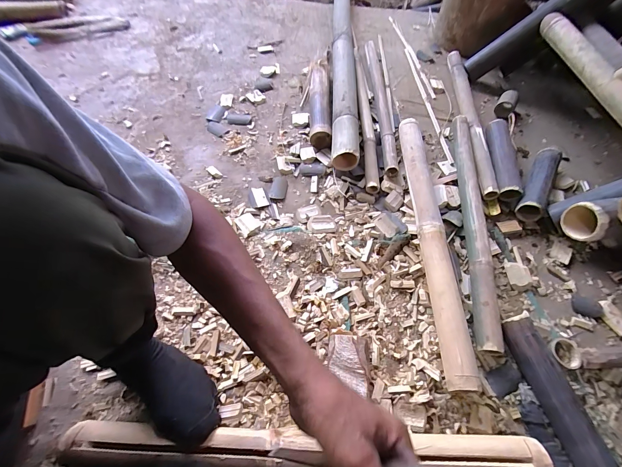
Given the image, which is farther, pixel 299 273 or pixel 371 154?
pixel 371 154

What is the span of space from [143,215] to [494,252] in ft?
2.260

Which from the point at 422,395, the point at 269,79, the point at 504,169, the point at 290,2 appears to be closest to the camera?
the point at 422,395

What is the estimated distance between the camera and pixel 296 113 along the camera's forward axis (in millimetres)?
874

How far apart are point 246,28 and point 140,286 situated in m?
1.227

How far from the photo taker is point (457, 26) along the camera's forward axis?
40.96 inches

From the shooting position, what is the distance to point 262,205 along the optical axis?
687 millimetres

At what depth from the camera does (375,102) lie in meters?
0.903

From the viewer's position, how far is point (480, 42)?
3.387 ft

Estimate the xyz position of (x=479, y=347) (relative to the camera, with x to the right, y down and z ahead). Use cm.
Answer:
(30.5, 20.7, 51.8)

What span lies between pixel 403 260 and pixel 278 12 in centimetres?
126.1

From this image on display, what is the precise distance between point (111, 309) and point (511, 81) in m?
1.294

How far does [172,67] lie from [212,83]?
0.188m

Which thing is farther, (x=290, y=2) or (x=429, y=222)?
(x=290, y=2)

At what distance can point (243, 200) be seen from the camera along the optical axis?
0.697 metres

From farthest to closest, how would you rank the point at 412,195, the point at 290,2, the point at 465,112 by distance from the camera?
the point at 290,2 > the point at 465,112 > the point at 412,195

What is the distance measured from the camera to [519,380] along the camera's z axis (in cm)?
51.2

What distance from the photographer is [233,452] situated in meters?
0.388

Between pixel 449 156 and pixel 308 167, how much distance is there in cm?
39.9

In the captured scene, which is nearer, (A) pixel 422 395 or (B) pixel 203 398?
(B) pixel 203 398

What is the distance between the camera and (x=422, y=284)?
601 mm

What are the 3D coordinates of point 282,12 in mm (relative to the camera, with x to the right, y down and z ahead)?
(-126, -966, 1248)

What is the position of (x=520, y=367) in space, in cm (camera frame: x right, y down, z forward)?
(37.0, 23.7, 50.4)
